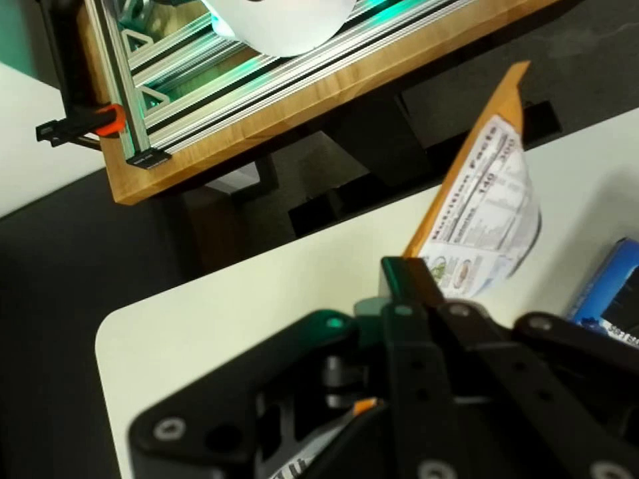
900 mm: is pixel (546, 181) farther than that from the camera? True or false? false
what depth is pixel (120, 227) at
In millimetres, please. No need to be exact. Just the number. 895
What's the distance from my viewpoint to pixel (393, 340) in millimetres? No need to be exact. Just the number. 107
